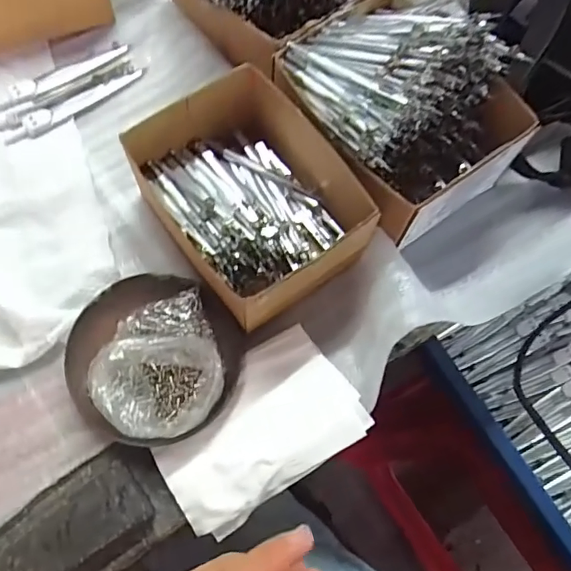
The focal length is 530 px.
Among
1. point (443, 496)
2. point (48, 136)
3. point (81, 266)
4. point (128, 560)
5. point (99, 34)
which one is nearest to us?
point (128, 560)

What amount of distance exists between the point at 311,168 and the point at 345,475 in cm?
69.2

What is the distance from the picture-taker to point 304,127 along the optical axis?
373 mm

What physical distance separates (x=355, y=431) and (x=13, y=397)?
23.7 centimetres

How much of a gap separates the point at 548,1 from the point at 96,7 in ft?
1.20

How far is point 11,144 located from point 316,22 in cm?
25.7

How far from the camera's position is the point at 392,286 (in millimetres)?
359

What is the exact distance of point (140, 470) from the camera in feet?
1.13

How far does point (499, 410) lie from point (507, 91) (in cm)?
29.3

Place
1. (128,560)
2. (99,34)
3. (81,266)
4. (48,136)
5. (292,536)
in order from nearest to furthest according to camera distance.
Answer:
(292,536)
(128,560)
(81,266)
(48,136)
(99,34)

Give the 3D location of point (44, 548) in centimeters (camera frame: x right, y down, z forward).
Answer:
(-14.6, 16.0, 30.8)

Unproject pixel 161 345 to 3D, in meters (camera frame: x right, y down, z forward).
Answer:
(-0.081, 0.039, 0.337)

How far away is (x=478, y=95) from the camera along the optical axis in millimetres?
392

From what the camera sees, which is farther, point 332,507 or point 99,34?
point 332,507

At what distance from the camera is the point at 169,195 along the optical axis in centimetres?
36.9

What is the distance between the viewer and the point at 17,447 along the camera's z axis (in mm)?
343

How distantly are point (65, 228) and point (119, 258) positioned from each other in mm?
47

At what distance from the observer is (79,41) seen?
46.6 centimetres

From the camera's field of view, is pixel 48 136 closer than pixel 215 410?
No

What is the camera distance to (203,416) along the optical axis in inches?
13.35

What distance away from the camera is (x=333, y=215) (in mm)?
406

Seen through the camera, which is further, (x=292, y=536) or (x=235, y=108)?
(x=235, y=108)

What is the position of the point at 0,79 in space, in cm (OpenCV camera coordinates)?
(-24.1, -17.4, 44.1)
